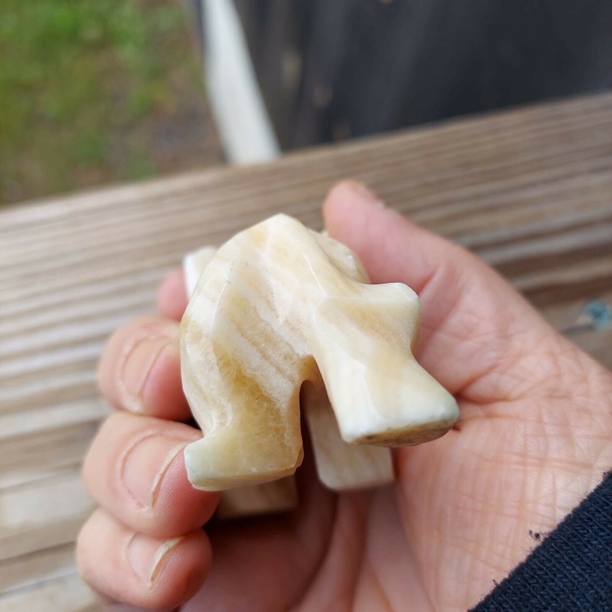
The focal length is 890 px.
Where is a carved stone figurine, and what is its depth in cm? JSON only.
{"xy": [293, 344], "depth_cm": 15.0}
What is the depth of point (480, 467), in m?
0.177
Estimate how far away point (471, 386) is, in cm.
18.9
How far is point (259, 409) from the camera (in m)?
0.149
